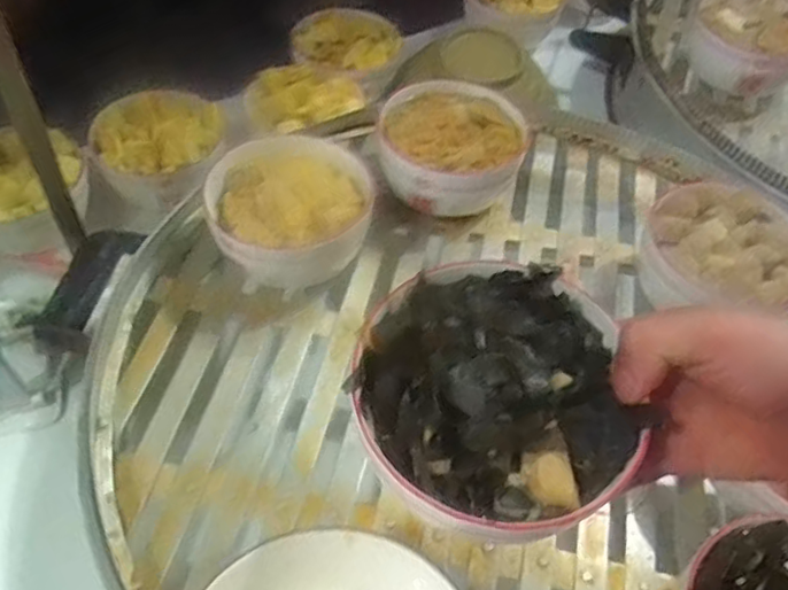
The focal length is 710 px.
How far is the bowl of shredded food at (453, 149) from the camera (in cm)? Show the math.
Edge pixels: (375, 140), (530, 140)
Physical span: about 14.0 cm
Span in pixels = 530 - 375 = 155 px
Distance = focal length * physical span / span in pixels = 710 * 14.0 / 155 = 64.1 cm
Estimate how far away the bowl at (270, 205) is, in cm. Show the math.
Edge pixels: (204, 200), (375, 200)
Physical span: about 13.8 cm
Span in pixels = 375 - 204 = 171 px
Distance = focal length * physical span / span in pixels = 710 * 13.8 / 171 = 57.3 cm
